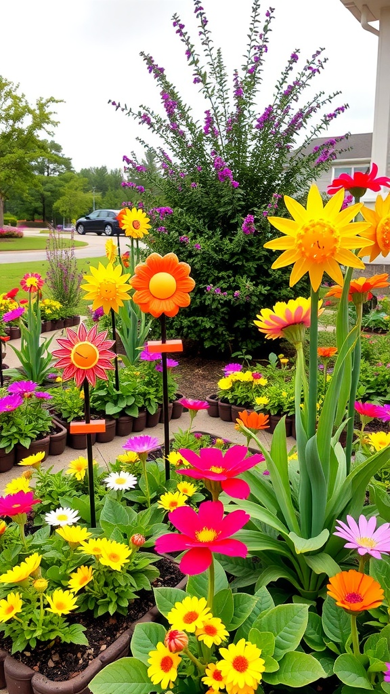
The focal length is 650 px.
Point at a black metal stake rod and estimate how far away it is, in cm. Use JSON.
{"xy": [165, 399], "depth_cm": 180.3}
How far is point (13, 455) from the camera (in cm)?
245.9
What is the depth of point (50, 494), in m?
1.81
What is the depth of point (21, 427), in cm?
246.9
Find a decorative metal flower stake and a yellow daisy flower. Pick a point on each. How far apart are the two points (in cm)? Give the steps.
Decorative metal flower stake: pixel (84, 372), depth ≈ 157.1 cm
Yellow daisy flower: pixel (318, 238), depth ≈ 119.3 cm
Difference in the image plane ≈ 55.7 cm
Depth difference = 157.1 − 119.3 = 37.8 cm
Straight-line distance = √(difference in the image plane² + depth difference²) = √(55.7² + 37.8²) = 67.3 cm
